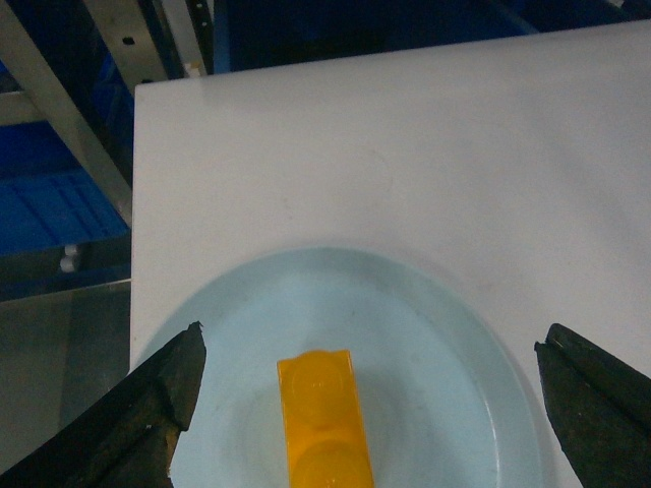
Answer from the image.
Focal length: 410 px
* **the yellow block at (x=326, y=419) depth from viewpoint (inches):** 5.6
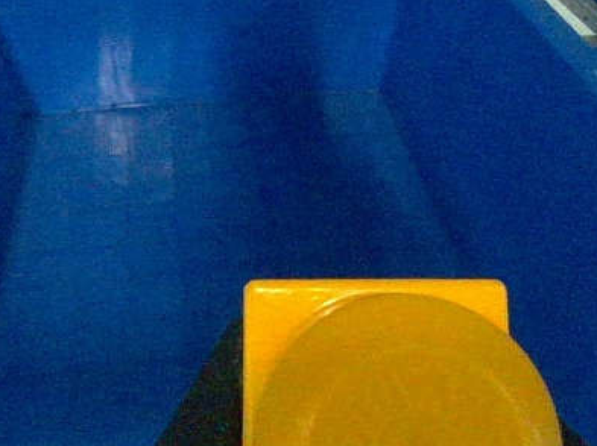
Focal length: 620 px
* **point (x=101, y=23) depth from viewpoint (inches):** 18.2
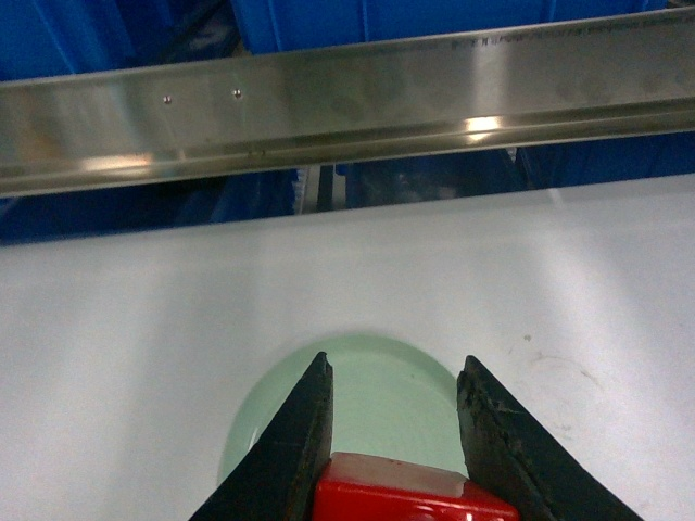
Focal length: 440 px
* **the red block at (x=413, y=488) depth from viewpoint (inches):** 2.9
